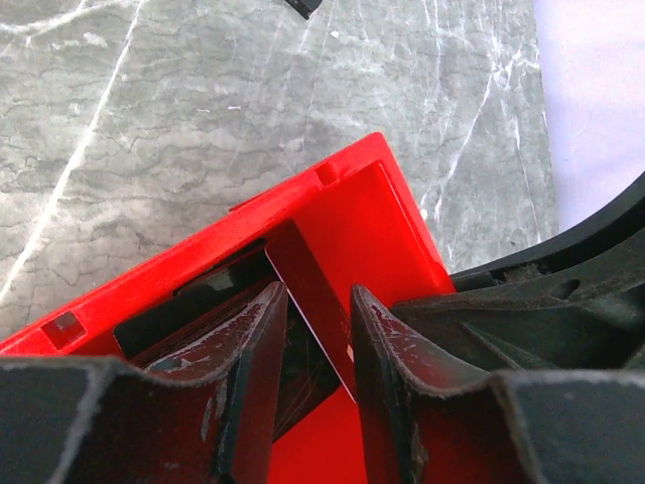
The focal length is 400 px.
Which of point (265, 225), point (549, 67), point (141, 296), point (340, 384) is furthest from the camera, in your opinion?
point (549, 67)

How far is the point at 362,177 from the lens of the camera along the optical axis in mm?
160

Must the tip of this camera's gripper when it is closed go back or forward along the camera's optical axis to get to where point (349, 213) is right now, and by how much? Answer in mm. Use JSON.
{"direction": "forward", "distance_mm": 26}

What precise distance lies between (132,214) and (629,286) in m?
0.183

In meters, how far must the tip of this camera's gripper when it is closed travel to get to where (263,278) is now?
0.060

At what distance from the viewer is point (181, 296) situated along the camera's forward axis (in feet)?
0.582

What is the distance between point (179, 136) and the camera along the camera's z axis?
190mm

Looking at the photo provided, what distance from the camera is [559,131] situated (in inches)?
16.23

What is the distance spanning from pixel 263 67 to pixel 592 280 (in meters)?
0.189

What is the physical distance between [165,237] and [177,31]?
104 mm

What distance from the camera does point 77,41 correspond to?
0.170 metres

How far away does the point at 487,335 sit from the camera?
151 millimetres

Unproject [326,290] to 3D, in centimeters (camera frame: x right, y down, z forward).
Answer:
(0.2, 2.5, 21.0)

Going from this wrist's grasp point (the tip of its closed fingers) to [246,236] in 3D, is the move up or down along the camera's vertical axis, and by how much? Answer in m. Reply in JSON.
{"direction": "up", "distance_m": 0.021}

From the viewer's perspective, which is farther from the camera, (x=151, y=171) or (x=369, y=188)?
(x=151, y=171)

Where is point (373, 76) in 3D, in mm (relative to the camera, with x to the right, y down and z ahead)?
(35, -114, 267)

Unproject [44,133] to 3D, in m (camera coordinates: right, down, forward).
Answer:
(-0.113, -0.045, 0.159)

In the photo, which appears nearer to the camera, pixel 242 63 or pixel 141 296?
pixel 141 296

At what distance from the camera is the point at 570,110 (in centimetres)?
41.7

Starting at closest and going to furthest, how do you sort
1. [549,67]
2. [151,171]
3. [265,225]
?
[265,225]
[151,171]
[549,67]

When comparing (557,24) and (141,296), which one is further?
(557,24)

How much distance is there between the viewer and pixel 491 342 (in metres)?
0.149

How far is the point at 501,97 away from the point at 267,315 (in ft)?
1.094

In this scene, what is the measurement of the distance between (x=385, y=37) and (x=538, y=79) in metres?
0.213

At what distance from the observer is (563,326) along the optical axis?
13.0cm

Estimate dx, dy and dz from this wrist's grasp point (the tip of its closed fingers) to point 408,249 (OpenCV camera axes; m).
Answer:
(0.035, -0.017, 0.014)

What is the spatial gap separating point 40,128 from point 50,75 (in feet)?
0.078
